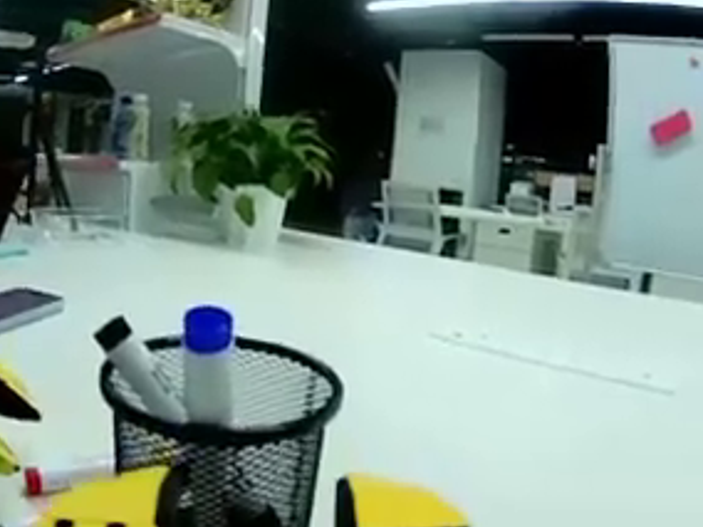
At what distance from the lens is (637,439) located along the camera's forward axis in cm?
36.1

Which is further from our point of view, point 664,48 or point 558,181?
point 558,181

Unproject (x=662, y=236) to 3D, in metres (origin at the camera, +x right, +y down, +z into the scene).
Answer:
(0.796, -0.053, 1.156)

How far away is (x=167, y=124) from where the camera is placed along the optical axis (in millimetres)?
1472

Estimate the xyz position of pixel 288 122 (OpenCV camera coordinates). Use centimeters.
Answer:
(-12.7, -29.2, 104.8)

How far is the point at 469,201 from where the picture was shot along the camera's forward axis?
230.72 inches

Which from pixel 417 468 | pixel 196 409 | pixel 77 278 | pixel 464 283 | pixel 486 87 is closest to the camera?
pixel 196 409

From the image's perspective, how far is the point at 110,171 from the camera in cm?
115.2

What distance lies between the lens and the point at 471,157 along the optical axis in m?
5.77

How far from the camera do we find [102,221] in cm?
118.1

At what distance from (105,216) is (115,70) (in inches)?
27.51

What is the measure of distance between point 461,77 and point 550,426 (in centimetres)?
589.7

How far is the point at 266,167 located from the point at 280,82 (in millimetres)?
4321

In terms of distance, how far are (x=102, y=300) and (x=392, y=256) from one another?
76.0cm

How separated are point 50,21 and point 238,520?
1.45 m

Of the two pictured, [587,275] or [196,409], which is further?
[587,275]

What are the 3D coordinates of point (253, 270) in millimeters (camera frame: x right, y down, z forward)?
(-166, 13, 882)

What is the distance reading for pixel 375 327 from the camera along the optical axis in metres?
0.62

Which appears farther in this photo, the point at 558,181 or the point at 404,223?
the point at 558,181

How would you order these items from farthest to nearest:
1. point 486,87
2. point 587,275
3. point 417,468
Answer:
point 486,87 > point 587,275 > point 417,468

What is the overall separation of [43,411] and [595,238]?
1.30 metres

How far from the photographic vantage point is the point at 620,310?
0.83 meters

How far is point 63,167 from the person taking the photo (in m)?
1.22
